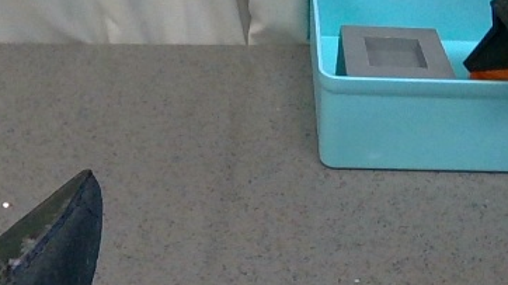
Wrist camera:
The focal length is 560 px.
The separation between the fingertips and the box near x=462, y=122 measures 14.5 in.
